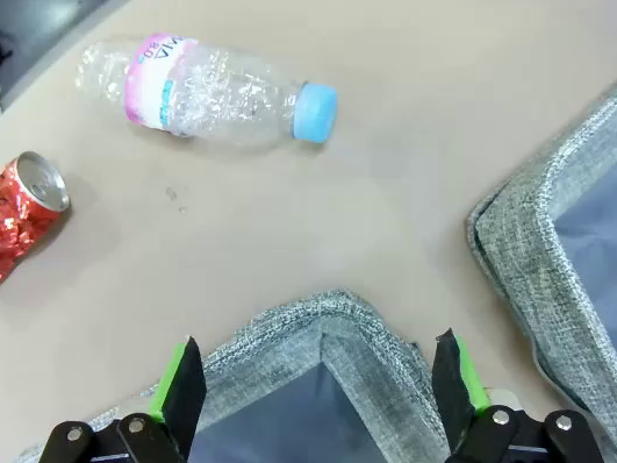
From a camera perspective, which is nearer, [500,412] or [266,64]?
[500,412]

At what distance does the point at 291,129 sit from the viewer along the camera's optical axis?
8.89 inches

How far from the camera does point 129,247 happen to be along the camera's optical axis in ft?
0.85

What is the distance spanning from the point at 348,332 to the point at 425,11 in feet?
0.70

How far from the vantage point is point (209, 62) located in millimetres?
223

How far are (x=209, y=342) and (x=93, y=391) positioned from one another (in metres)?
0.10

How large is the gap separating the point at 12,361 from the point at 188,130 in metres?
0.23

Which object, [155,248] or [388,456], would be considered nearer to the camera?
[388,456]

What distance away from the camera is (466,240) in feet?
0.77

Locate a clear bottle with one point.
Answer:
(213,93)

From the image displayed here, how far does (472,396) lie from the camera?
98mm

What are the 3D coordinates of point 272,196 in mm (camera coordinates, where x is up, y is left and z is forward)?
(21, 21, 251)

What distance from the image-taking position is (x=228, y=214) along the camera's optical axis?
253 mm

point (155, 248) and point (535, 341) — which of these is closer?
point (535, 341)

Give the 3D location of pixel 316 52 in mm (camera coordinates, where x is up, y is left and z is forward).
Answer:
(116, -6, 259)

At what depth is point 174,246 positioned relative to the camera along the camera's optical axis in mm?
255

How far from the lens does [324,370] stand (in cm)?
22.7

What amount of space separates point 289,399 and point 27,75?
187.5cm
